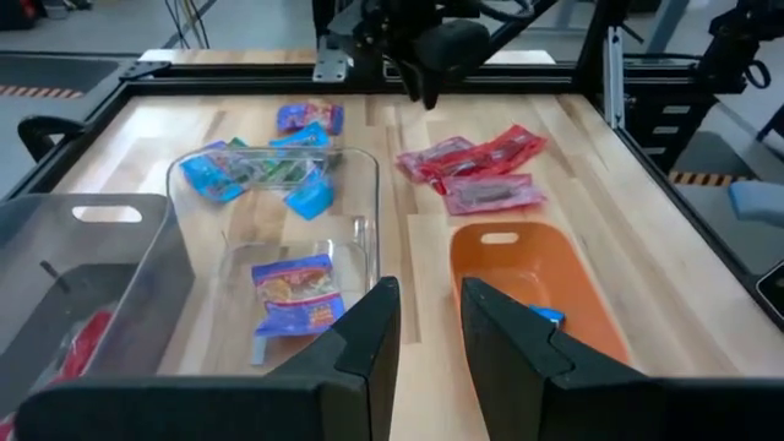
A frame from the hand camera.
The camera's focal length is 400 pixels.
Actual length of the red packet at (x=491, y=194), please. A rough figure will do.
Around 4in long.
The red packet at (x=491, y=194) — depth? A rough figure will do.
18in or so.
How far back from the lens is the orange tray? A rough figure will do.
Approximately 14in.
